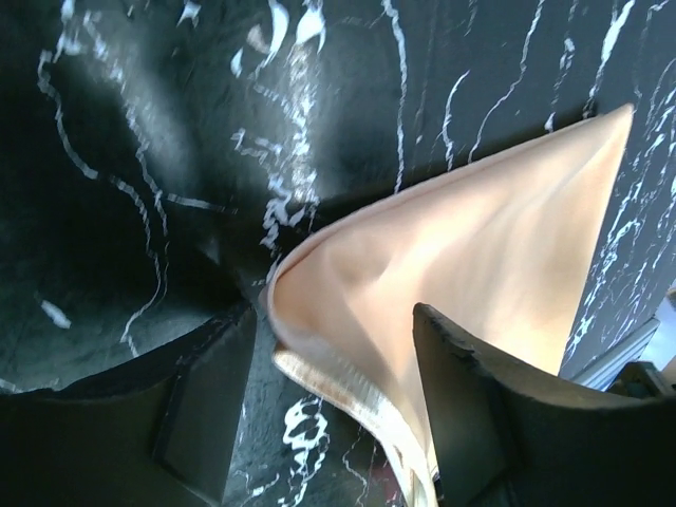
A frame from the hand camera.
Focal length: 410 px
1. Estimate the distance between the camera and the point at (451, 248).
20.0 cm.
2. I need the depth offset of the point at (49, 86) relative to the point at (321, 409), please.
-12.1 cm.
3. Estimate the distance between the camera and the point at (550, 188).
22.4 cm.
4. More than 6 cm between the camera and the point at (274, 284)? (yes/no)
Yes.
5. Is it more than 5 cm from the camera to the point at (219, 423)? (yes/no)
Yes.
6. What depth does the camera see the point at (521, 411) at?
6.3 cm.
